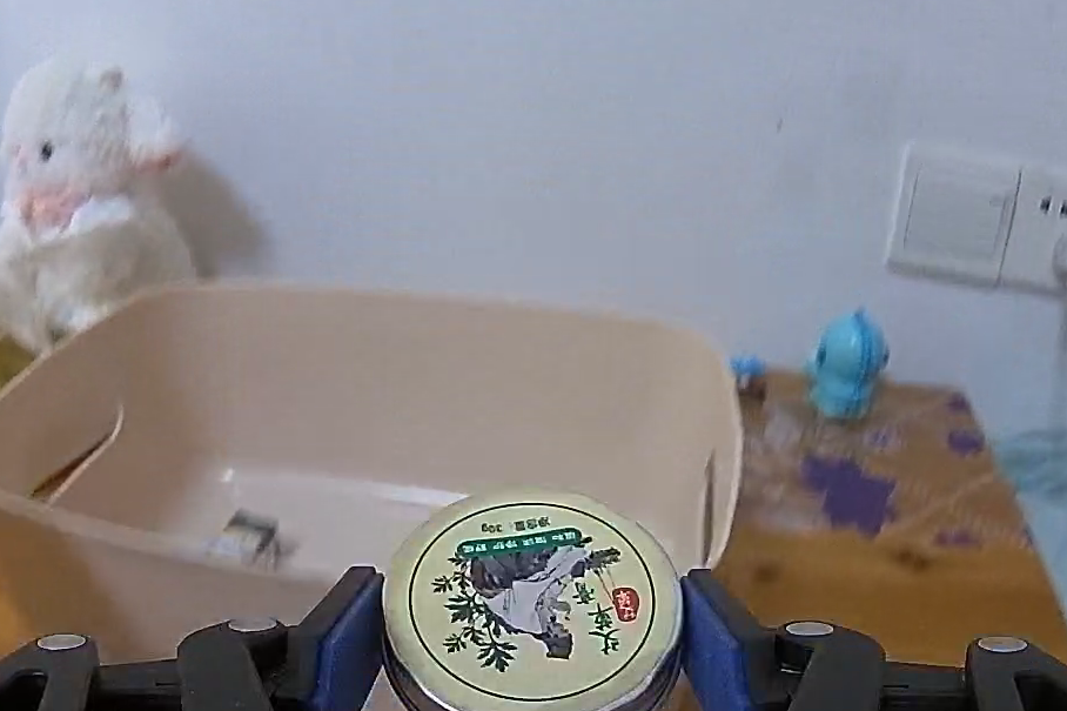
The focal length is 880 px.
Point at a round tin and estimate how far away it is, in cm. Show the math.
Pixel: (531, 609)
Opposite edges: (384, 630), (679, 630)
Span in pixels = 679 − 384 = 295 px
Physical span ≈ 4.4 cm
Distance from the camera = focal length × physical span ÷ span in pixels = 880 × 4.4 ÷ 295 = 13.1 cm
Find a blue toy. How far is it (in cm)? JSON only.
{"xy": [851, 354], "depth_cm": 54.2}
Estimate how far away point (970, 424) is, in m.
0.56
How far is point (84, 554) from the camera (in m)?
0.26
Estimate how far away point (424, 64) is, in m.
0.56
